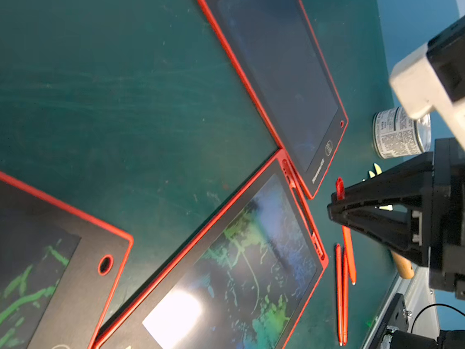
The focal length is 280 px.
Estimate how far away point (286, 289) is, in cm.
27.1
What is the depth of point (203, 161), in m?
0.21
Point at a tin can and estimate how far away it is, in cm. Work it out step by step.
Location: (397, 134)
Edges: (373, 135), (430, 128)
Apparent size = sqrt((430 - 373)^2 + (135 - 128)^2) = 57 px
Real size: about 8.2 cm
Depth = focal length * real size / apparent size = 280 * 8.2 / 57 = 40.3 cm
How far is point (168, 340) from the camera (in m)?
0.18
